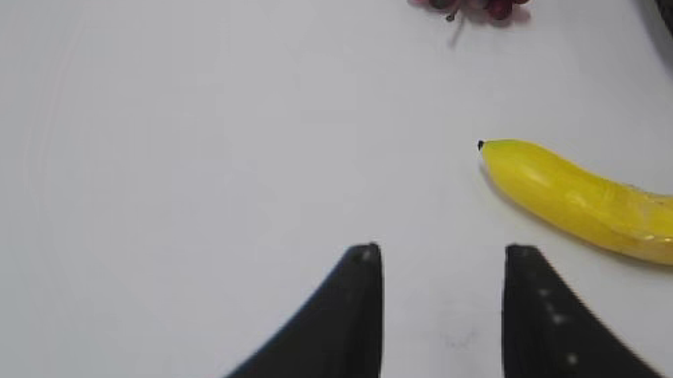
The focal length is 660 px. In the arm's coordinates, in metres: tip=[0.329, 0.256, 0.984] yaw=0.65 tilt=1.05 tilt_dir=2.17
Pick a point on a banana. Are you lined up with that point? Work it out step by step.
Banana: pixel (642, 211)
Spot straight below the gripper: below the picture
Error right in the picture ≈ 0.118 m
Error up in the picture ≈ 0.121 m
Picture right, in the arm's axes = (cos(yaw), sin(yaw)) = (cos(0.65), sin(0.65)) = (0.796, 0.605)
Picture up, in the arm's axes = (-sin(yaw), cos(yaw)) = (-0.605, 0.796)
Move = error right * picture right + error up * picture up = 0.118 * (0.796, 0.605) + 0.121 * (-0.605, 0.796) = (0.021, 0.168) m
Goal = tip + move = (0.329, 0.256) + (0.021, 0.168) = (0.350, 0.424) m
Distance to move = sqrt(0.021^2 + 0.168^2) = 0.169 m
Lined up (within 0.02 m)? 0.169 >= 0.02, so no
